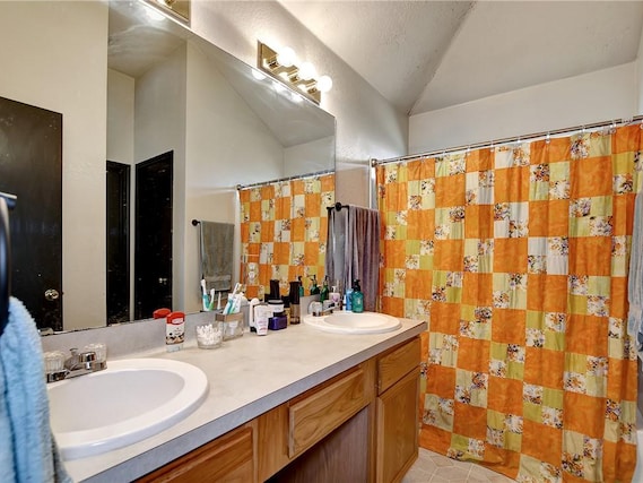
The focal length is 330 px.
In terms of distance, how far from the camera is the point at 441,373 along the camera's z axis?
2.12m

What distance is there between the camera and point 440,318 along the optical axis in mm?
2124

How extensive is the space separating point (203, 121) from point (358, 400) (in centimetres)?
122

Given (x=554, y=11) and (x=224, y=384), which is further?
(x=554, y=11)

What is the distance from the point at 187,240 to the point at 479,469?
2043mm

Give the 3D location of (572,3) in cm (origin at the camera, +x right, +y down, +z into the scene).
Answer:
(140, -133, 192)

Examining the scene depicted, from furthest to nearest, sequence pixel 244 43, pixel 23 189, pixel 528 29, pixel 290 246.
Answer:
pixel 528 29 > pixel 290 246 > pixel 244 43 > pixel 23 189

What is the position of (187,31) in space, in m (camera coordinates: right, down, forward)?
(-0.51, -0.79, 1.22)

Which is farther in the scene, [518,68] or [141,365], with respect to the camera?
[518,68]

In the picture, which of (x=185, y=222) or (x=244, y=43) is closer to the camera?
(x=185, y=222)

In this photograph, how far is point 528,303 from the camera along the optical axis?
1870 millimetres

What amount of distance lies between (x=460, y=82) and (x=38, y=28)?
251 cm

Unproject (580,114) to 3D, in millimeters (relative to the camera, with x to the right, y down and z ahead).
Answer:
(1733, -850, 2305)

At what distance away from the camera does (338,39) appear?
6.43 feet

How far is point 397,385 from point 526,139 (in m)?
1.50

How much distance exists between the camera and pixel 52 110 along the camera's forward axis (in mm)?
894

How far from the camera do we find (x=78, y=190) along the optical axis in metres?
0.94

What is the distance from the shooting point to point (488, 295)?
78.1 inches

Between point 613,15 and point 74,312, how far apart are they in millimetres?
2966

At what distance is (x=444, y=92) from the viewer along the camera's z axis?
8.55 ft

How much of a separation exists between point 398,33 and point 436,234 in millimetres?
1263

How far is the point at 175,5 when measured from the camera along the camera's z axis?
3.85 feet

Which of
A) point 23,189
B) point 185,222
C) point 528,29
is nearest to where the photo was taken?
point 23,189
